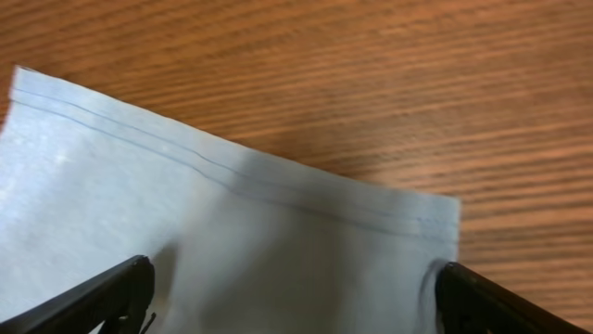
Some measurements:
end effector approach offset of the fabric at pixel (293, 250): 0.018 m.
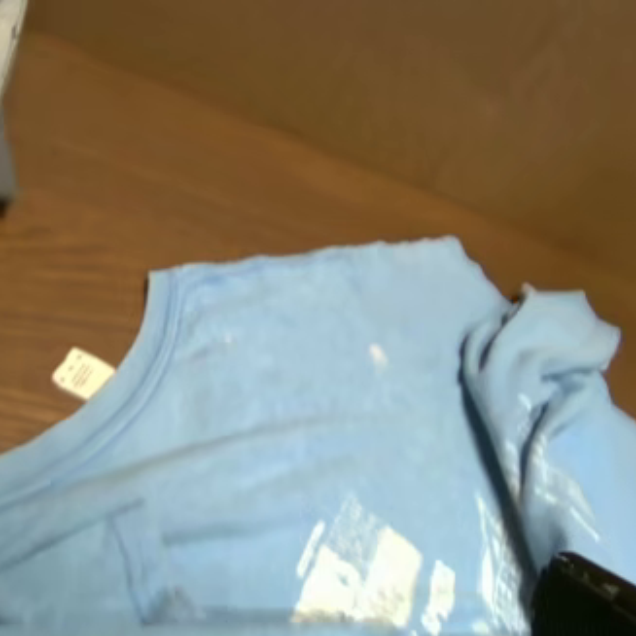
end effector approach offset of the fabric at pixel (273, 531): 0.157 m.
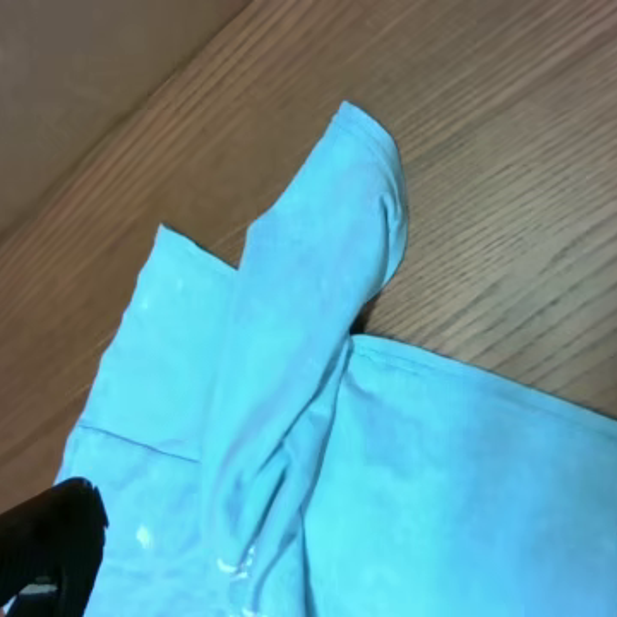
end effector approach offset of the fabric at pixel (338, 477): 0.203 m.
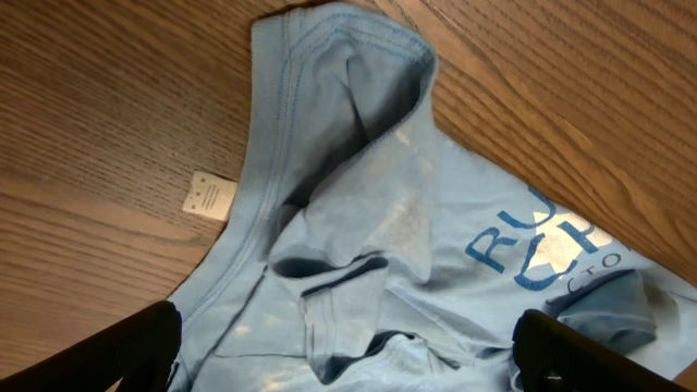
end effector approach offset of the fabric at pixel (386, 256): 0.101 m.
